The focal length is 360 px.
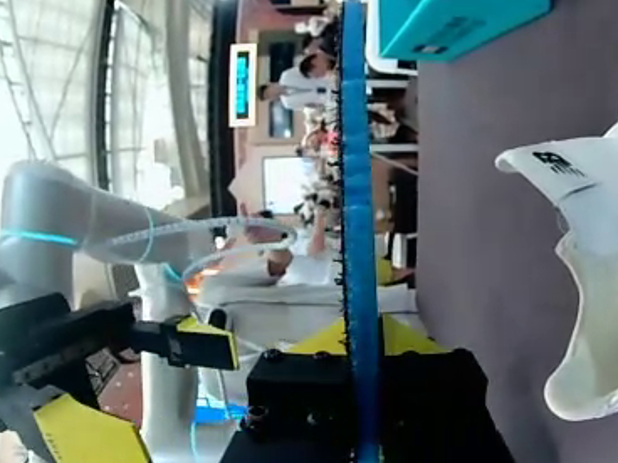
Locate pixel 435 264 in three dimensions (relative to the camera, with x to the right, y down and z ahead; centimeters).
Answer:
(29.2, 8.1, 78.7)

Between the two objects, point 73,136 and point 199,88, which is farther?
point 199,88

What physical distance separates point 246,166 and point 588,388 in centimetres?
666.1

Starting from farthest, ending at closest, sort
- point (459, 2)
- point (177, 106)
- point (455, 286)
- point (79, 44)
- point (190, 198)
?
point (190, 198) > point (177, 106) > point (79, 44) > point (455, 286) > point (459, 2)

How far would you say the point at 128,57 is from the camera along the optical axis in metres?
5.393

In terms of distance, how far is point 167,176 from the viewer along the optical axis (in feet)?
21.428

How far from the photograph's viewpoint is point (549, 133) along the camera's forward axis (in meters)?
0.317

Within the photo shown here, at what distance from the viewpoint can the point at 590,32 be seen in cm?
21.4

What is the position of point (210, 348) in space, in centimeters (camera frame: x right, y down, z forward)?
(-5.3, 6.2, 17.5)

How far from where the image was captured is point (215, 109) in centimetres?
646.5

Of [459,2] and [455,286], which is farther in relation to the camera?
[455,286]

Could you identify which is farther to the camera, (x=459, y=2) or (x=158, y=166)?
(x=158, y=166)

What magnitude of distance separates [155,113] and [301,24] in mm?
3186

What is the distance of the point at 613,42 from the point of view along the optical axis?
0.187 m

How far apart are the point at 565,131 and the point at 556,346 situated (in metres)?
0.247

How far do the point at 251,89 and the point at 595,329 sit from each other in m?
6.716

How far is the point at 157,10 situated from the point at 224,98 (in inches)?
87.48

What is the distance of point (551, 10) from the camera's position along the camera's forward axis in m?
0.263

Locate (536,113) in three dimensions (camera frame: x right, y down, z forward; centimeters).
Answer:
(26.7, -13.6, 33.8)

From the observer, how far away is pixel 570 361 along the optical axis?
18.2cm

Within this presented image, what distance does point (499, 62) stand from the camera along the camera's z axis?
40.4 centimetres

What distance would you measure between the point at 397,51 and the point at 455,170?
0.253m

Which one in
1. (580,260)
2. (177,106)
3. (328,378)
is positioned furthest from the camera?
(177,106)
